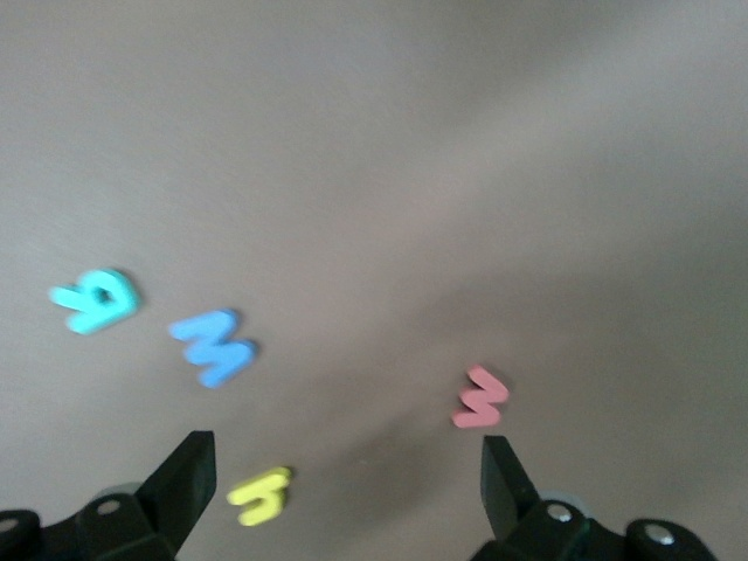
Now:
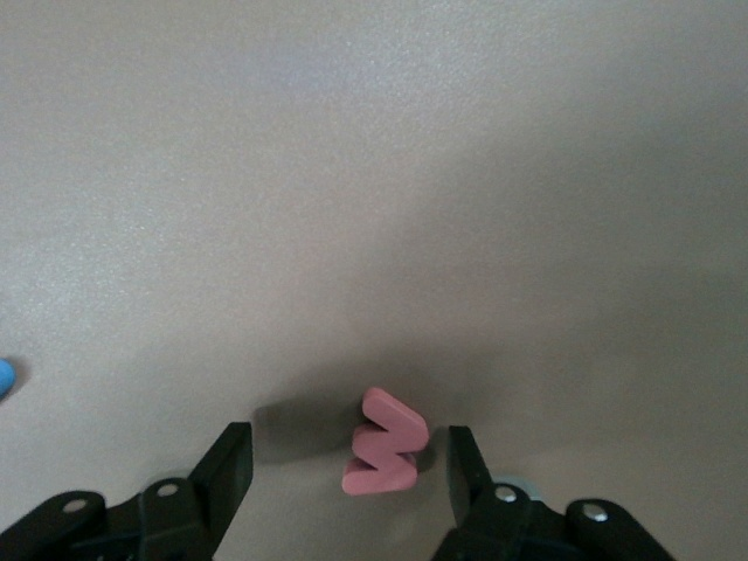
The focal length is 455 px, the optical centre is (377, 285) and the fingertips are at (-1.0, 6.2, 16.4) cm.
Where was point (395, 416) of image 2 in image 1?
[488, 380]
